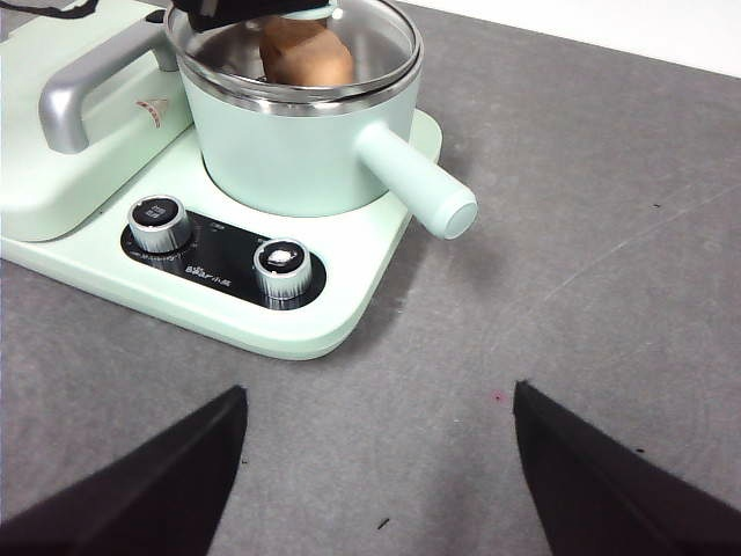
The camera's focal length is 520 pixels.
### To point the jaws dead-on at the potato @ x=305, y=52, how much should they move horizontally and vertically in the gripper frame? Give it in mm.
left: 48, up: 84

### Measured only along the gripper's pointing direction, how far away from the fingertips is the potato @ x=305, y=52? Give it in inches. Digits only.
10.4

